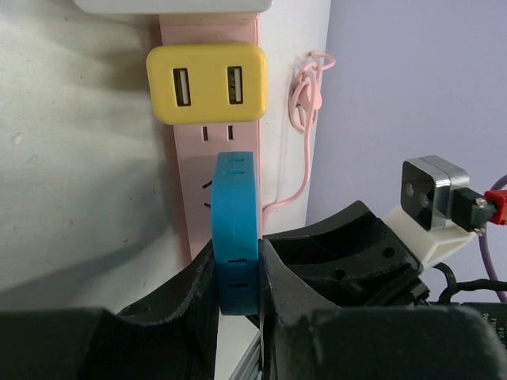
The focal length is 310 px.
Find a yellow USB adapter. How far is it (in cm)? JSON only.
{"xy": [207, 83], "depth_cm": 12.1}
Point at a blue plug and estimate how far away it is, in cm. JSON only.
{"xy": [235, 214], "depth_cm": 11.2}
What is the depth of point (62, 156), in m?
0.107
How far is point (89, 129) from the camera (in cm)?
11.7
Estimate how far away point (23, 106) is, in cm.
9.3
